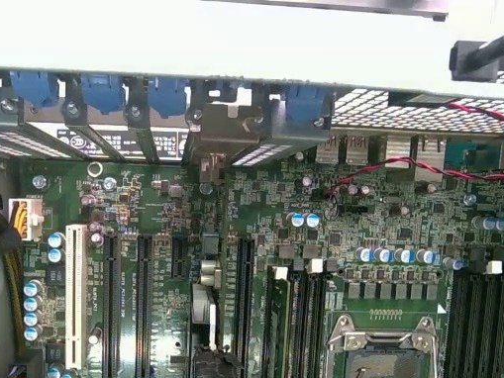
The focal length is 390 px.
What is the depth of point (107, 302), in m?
0.24
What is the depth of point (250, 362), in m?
0.25
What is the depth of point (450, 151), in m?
0.24
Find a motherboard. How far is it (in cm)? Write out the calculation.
Position in the image: (325, 276)
Edge pixels: (25, 265), (454, 291)
Span in the image = sqrt((454 - 25)**2 + (291 - 265)**2) = 430 px
True span ~ 27.5 cm
Depth = focal length * true span / span in the image = 390 * 27.5 / 430 = 24.9 cm
